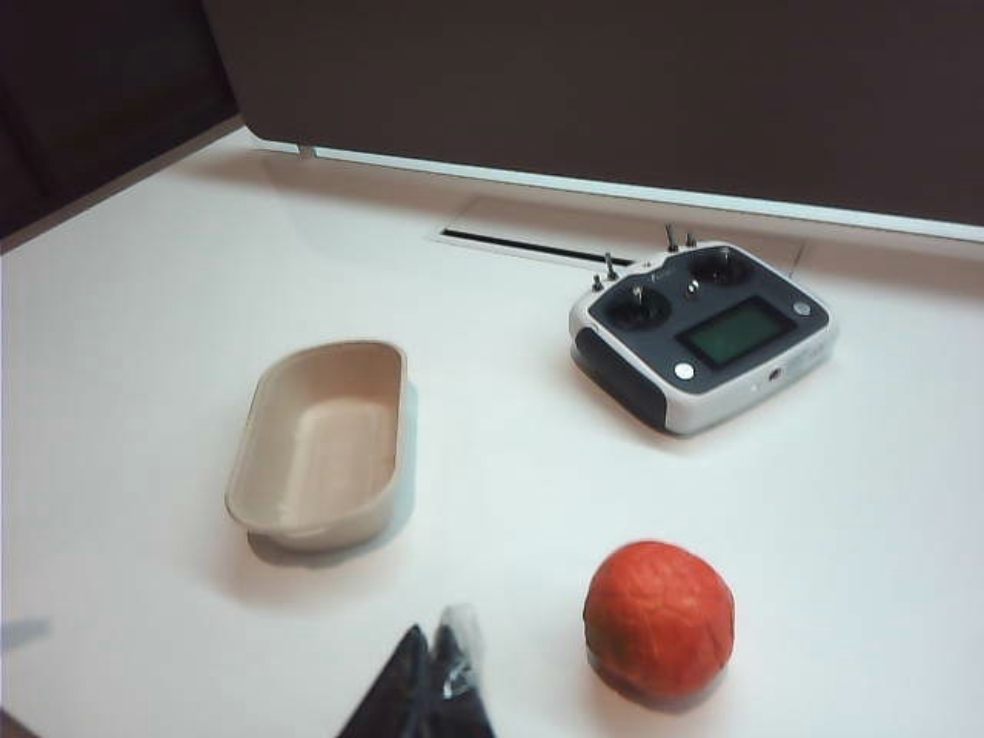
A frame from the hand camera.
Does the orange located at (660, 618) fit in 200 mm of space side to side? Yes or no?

yes

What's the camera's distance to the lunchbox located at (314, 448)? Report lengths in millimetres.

541

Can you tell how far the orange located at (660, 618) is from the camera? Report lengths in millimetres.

330

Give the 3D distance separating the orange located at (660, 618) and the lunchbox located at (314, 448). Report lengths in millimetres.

309

